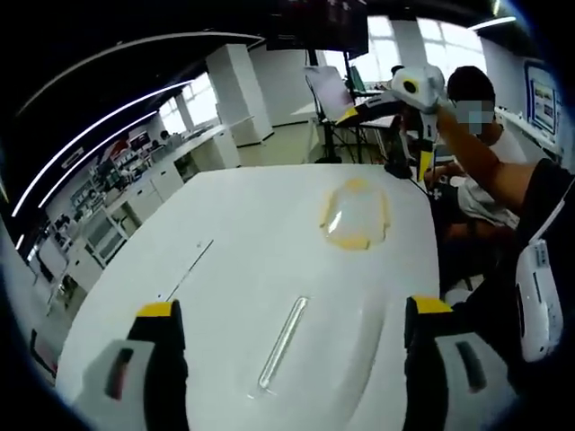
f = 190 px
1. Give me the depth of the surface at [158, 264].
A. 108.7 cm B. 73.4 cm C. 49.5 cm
C
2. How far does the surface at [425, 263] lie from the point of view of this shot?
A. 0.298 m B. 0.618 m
A
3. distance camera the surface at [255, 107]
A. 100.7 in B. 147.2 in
B
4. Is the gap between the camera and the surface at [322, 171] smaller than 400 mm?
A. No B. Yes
A
